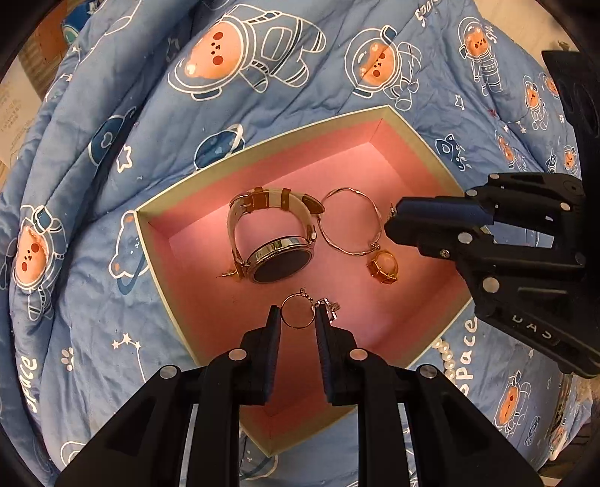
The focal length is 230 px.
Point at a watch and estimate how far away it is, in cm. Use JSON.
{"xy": [278, 259], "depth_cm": 12.1}
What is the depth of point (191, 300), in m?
0.130
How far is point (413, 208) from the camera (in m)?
0.120
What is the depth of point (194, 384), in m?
0.064
